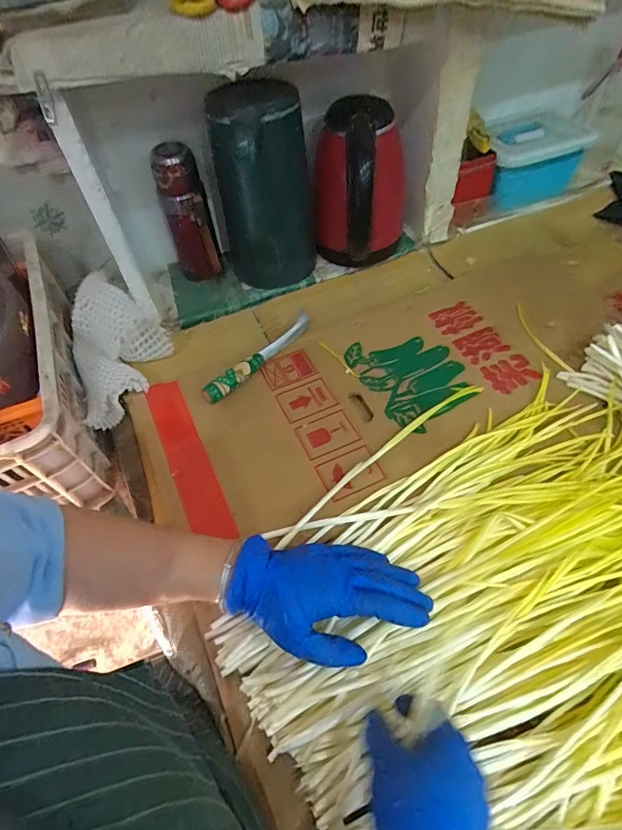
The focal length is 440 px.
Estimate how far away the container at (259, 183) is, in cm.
65.2
